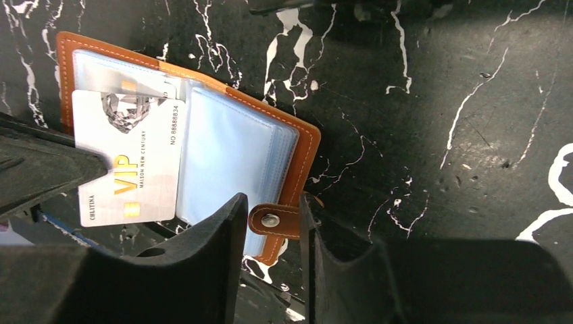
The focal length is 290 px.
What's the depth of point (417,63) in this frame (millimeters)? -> That's 123 millimeters.
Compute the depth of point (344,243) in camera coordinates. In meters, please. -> Point (344,243) sits about 0.08 meters away.
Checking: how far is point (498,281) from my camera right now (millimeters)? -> 31 millimeters or so.
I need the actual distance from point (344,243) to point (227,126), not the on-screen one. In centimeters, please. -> Estimated: 10 centimeters.
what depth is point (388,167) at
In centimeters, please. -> Its depth is about 15 centimeters.
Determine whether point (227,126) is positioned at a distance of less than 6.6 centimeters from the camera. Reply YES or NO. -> NO
